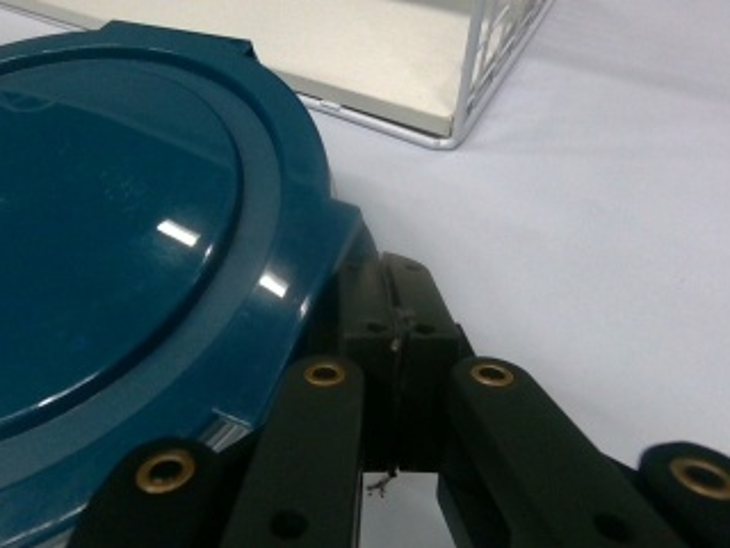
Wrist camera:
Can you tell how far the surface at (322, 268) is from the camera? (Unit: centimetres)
9.3 cm
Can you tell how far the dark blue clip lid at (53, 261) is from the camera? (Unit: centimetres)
9.4 cm
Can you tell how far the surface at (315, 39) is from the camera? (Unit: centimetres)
23.7 cm
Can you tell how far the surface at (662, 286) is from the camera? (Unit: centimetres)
17.2 cm
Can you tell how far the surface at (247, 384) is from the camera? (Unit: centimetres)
8.1 cm
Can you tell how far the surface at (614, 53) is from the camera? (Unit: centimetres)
24.8 cm
